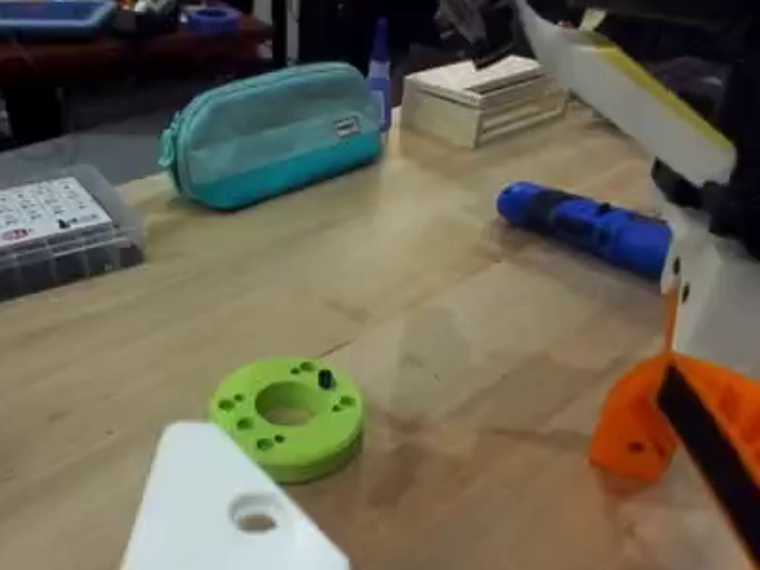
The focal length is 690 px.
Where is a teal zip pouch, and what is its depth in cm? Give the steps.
Position in the image: (277, 130)
Edges: (252, 77), (290, 189)
Span in pixels = sqrt((290 - 252)^2 + (189 - 77)^2) = 118 px
Real span ≈ 10.3 cm
Depth = focal length * real span / span in pixels = 690 * 10.3 / 118 = 60.2 cm
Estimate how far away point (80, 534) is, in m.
0.343
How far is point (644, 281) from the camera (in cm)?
56.2
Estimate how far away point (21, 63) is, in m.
1.326
